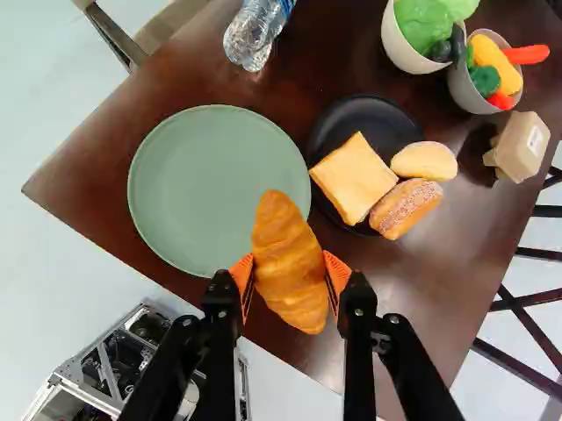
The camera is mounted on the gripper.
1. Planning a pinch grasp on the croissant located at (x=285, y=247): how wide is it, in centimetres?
6 cm
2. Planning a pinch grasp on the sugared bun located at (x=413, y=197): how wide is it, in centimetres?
6 cm
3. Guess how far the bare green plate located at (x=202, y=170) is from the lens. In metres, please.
0.31 m
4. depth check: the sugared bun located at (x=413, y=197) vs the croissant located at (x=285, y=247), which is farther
the sugared bun
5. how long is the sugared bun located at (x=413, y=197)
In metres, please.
0.12 m
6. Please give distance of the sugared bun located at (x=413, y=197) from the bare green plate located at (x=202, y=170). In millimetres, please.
324 mm
